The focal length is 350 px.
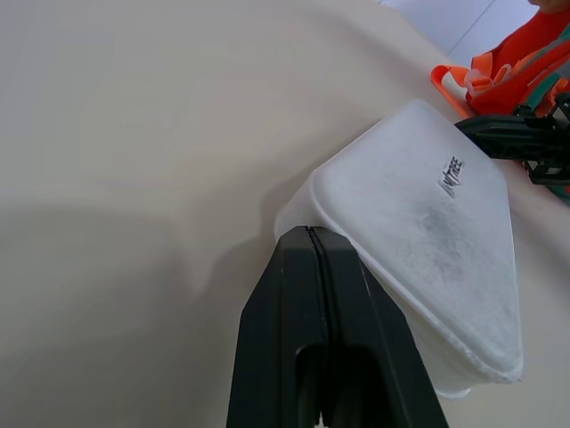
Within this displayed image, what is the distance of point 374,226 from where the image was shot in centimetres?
10.3

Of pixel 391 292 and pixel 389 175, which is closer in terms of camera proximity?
pixel 391 292

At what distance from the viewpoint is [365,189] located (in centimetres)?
11.5

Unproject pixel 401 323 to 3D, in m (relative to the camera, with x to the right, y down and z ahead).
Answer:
(0.021, 0.020, 0.063)

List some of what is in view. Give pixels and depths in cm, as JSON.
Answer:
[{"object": "box", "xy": [427, 224], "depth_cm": 12.0}]

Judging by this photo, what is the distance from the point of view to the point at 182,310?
0.295 ft

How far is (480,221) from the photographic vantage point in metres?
0.145

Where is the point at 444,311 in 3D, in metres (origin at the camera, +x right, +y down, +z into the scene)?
(0.042, 0.026, 0.093)

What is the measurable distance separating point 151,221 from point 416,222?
0.276 feet

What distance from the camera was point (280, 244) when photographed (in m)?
0.078

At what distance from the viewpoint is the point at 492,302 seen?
0.350 feet

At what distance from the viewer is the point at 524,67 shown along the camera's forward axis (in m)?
0.401

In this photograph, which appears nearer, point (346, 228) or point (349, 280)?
point (349, 280)

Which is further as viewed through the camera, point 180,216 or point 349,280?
point 180,216

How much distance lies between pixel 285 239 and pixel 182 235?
40 mm

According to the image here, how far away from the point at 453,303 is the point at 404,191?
1.81 inches

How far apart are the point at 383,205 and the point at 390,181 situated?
0.018 meters

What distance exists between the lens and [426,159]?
6.29 inches
